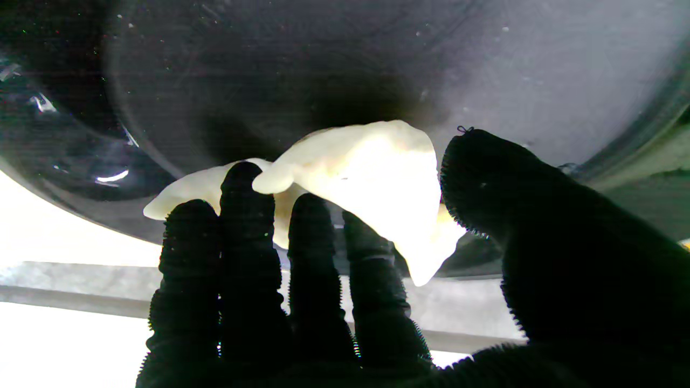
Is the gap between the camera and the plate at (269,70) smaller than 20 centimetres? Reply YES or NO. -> YES.
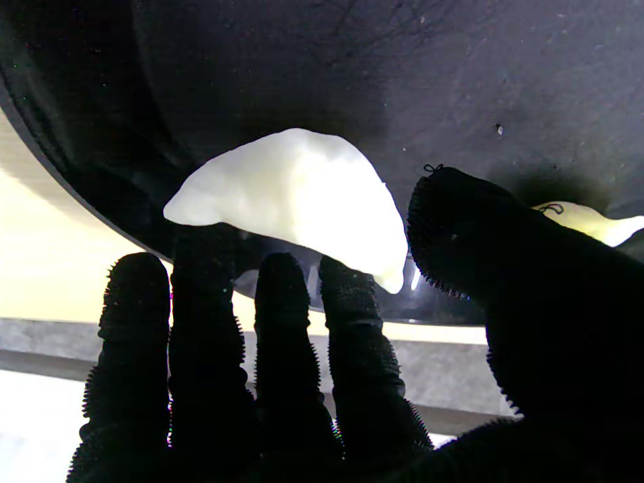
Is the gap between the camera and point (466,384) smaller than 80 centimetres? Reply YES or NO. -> YES.
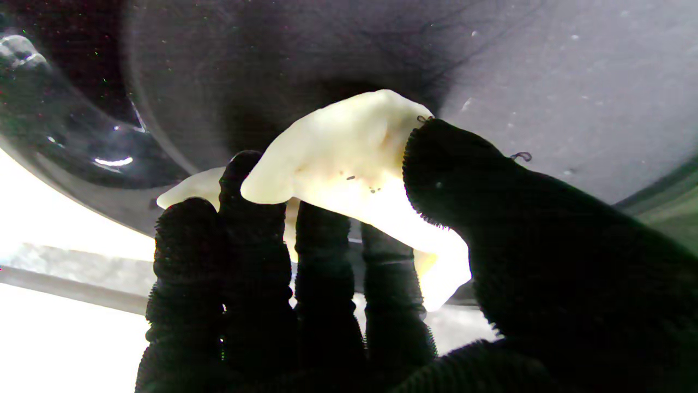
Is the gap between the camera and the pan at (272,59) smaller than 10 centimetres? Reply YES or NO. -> YES.
